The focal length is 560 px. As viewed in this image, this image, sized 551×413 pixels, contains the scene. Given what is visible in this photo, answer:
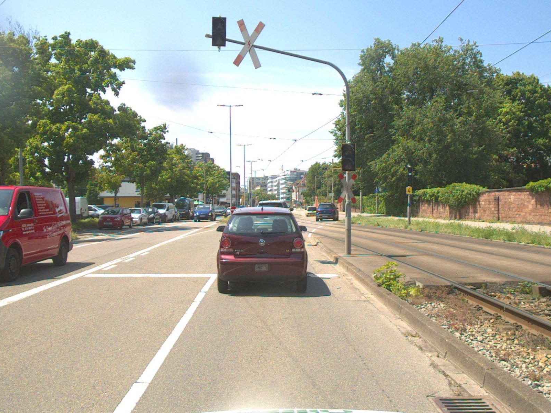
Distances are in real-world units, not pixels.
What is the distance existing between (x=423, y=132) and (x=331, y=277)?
46.6m

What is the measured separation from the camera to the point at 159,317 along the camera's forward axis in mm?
7642

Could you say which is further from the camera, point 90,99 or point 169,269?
point 90,99

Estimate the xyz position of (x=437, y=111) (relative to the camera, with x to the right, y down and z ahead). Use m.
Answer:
(15.30, -8.51, 52.28)

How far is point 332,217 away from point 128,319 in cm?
4401

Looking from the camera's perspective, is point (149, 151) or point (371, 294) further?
point (149, 151)

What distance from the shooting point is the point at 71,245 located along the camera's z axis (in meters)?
14.8

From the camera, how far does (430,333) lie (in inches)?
261

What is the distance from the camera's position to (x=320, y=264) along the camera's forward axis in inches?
563

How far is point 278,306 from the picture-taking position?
8511 mm

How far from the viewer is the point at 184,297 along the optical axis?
9323mm

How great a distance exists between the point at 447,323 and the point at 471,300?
2242mm

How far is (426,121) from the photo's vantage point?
5205 cm

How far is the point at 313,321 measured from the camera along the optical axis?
746cm

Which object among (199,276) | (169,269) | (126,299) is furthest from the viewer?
(169,269)

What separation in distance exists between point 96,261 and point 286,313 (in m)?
8.83

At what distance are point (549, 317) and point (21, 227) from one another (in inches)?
398

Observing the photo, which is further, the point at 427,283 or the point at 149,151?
the point at 149,151

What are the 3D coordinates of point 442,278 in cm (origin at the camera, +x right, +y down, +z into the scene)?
(314, 130, 1044)

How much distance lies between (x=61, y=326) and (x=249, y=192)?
4703 cm

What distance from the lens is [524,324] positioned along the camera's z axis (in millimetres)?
7216

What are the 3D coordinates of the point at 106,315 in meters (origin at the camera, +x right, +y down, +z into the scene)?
(-2.35, 1.45, 7.78)

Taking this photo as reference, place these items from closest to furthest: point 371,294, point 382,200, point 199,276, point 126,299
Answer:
point 126,299 → point 371,294 → point 199,276 → point 382,200
